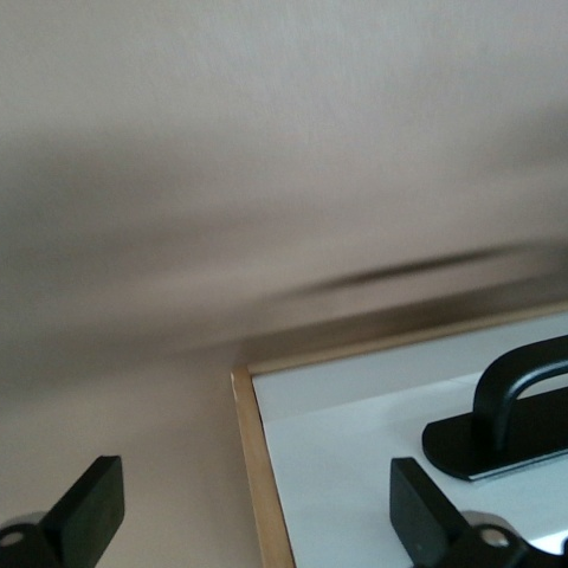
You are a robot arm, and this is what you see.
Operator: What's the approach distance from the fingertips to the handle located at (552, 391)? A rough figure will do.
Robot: ~8 centimeters
